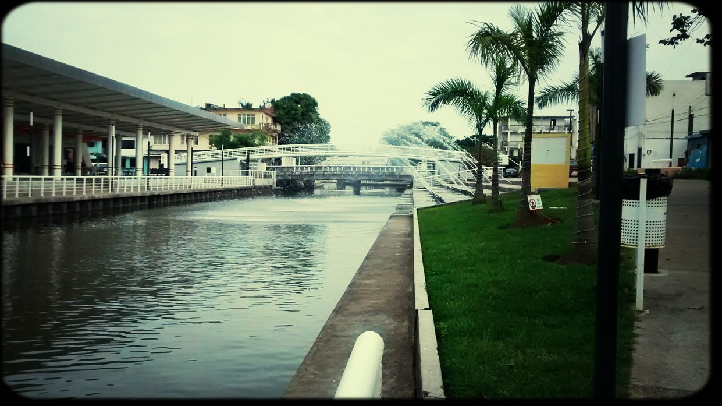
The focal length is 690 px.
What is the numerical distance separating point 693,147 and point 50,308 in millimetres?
42088

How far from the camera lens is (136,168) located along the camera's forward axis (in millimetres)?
39372

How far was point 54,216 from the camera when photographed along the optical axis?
23.3 metres

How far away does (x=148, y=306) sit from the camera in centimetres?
879

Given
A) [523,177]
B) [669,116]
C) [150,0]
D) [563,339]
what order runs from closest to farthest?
[150,0] < [563,339] < [523,177] < [669,116]

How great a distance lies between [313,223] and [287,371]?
744 inches

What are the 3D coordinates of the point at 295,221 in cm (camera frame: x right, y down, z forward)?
(-246, 68, 2615)

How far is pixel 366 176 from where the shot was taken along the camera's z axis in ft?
212

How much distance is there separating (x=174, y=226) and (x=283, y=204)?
19.5 meters

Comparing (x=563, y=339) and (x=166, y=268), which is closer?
(x=563, y=339)

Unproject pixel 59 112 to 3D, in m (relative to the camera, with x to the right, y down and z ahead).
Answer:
(-12.84, -3.86, 29.40)

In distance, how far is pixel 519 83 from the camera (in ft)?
62.5

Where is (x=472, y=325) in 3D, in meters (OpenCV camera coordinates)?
(0.98, 1.08, 6.10)

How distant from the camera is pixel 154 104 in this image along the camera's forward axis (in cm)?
3353

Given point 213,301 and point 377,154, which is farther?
point 377,154

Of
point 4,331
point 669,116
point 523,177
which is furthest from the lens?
point 669,116

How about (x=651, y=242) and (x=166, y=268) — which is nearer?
(x=651, y=242)

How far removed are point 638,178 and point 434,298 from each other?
8.38 ft

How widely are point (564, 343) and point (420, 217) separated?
1653cm

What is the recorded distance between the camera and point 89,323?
7.70 metres

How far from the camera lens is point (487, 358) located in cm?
502

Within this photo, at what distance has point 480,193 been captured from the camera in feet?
84.1

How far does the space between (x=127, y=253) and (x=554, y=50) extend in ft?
31.3
